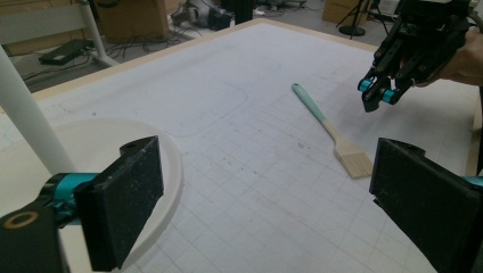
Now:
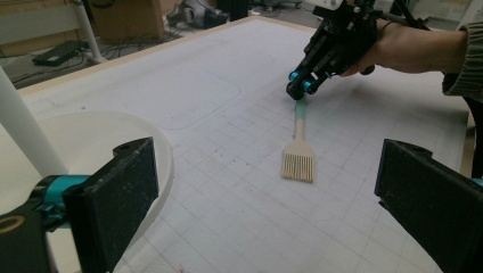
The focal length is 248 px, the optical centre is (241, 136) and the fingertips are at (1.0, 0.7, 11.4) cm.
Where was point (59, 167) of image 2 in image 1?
[71, 169]
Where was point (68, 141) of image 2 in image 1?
[81, 147]
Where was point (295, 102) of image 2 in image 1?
[301, 110]
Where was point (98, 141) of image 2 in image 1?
[110, 148]
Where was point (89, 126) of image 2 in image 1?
[101, 133]
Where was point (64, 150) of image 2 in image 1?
[77, 157]
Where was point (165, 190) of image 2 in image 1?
[176, 198]
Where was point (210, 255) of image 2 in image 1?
[220, 263]
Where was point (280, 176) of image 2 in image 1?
[287, 185]
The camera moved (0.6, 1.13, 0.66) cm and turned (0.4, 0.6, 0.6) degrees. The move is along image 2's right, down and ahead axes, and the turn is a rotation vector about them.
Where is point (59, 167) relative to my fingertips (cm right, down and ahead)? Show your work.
Match in image 1: (71, 169)
Lens distortion: small
Without the rotation = (71, 169) rotated by (-0.4, -0.6, -0.6) degrees = (67, 173)
Parallax in x = 67 − 59 = 8 px, too small to triangulate
Depth by eye ≈ 22.0 cm
Right of the camera ≈ -16.3 cm
Down from the camera ≈ 2.8 cm
Offset = (right, down, depth) − fingertips = (-16.3, 2.8, 22.0) − (1.0, 0.7, 11.4) = (-17.3, 2.1, 10.6) cm
If I closed now, would that point be between the fingertips? no
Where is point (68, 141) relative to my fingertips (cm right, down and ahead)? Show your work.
Match in image 1: (81, 147)
Lens distortion: small
Without the rotation = (81, 147) rotated by (-0.4, -0.6, -0.6) degrees = (77, 151)
Parallax in y = 151 − 141 = 10 px
Pixels from centre = 151 − 136 = 15 px
Depth = (focal length × move down − pixels from centre × move ahead) / parallax = (248 × 1.13 − 15 × 0.66) / 10 = (280.24 − 9.9) / 10 = 270.34 / 10 = 27.0 cm
Right of the camera ≈ -19.0 cm
Down from the camera ≈ 0.6 cm
Offset = (right, down, depth) − fingertips = (-19.0, 0.6, 27.0) − (1.0, 0.7, 11.4) = (-20.0, -0.1, 15.6) cm
If I closed now, would that point be between the fingertips? no
